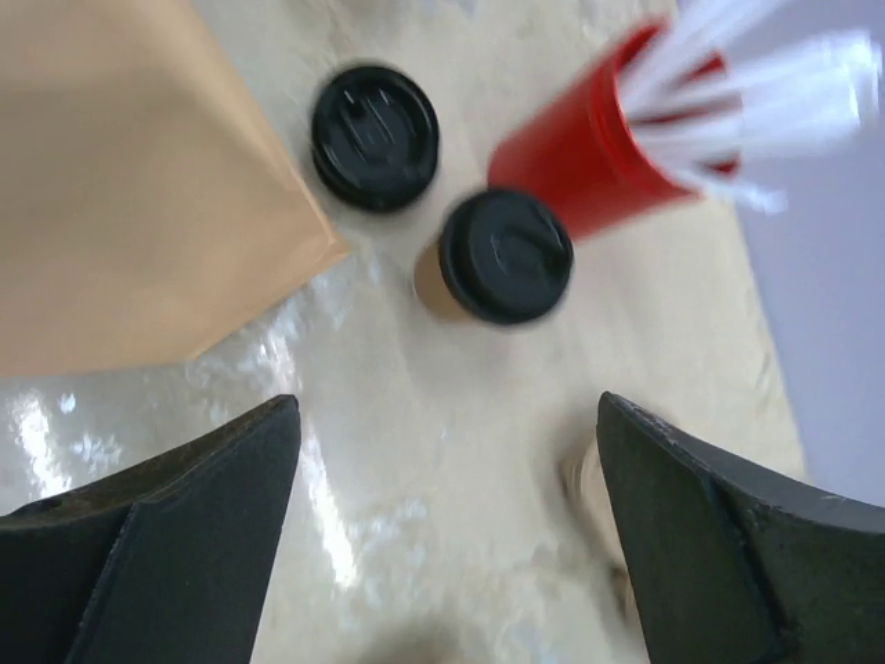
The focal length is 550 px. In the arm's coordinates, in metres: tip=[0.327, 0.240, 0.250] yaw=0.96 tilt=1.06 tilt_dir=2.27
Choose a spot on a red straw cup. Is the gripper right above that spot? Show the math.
Red straw cup: pixel (575, 158)
Spot straight below the gripper: (305, 408)
Gap right in the picture ≈ 0.142 m
Gap up in the picture ≈ 0.155 m
Picture right, in the arm's axes = (cos(yaw), sin(yaw)) = (cos(0.96), sin(0.96)) = (0.574, 0.819)
Picture up, in the arm's axes = (-sin(yaw), cos(yaw)) = (-0.819, 0.574)
Move = gap right * picture right + gap up * picture up = 0.142 * (0.574, 0.819) + 0.155 * (-0.819, 0.574) = (-0.045, 0.205) m
Goal = tip + move = (0.327, 0.240) + (-0.045, 0.205) = (0.282, 0.445) m
Length of the move = sqrt((-0.045)^2 + 0.205^2) = 0.210 m
Lined up (within 0.02 m)? 0.210 >= 0.02, so no
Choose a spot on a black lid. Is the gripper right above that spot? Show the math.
Black lid: pixel (376, 127)
Spot straight below the gripper: (305, 408)
Gap right in the picture ≈ 0.037 m
Gap up in the picture ≈ 0.192 m
Picture right, in the arm's axes = (cos(yaw), sin(yaw)) = (cos(0.96), sin(0.96)) = (0.574, 0.819)
Picture up, in the arm's axes = (-sin(yaw), cos(yaw)) = (-0.819, 0.574)
Move = gap right * picture right + gap up * picture up = 0.037 * (0.574, 0.819) + 0.192 * (-0.819, 0.574) = (-0.136, 0.141) m
Goal = tip + move = (0.327, 0.240) + (-0.136, 0.141) = (0.191, 0.381) m
Length of the move = sqrt((-0.136)^2 + 0.141^2) = 0.196 m
Lined up (within 0.02 m)? 0.196 >= 0.02, so no
